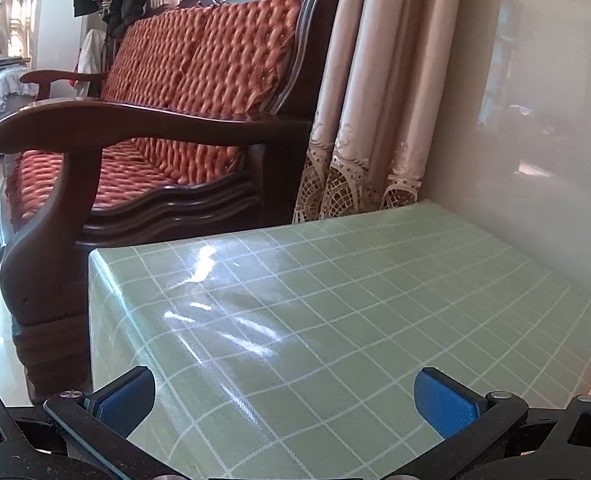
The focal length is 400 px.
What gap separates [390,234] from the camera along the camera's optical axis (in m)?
0.471

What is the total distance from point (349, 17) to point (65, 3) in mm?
2509

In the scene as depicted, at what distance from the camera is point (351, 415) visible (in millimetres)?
217

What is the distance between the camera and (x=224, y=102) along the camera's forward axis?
849 millimetres

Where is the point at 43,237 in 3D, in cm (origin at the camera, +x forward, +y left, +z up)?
(52.1, 38.3, 1.2)

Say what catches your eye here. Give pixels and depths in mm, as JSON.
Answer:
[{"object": "curtain", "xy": [372, 94], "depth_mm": 599}]

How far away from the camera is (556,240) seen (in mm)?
513

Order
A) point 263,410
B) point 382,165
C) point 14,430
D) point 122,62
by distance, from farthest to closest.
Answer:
point 122,62
point 382,165
point 263,410
point 14,430

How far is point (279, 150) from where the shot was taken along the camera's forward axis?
731mm

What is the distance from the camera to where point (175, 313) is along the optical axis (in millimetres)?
270

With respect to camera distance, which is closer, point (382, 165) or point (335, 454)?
point (335, 454)

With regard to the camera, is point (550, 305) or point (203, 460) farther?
point (550, 305)

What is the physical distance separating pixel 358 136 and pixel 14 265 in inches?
23.03

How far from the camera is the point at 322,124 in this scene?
0.649 m

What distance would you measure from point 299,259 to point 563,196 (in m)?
0.426

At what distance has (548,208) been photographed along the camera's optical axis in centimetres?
51.9

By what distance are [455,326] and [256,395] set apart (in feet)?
0.637

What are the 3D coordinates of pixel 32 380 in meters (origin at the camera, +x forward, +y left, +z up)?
(0.569, 0.476, -0.244)
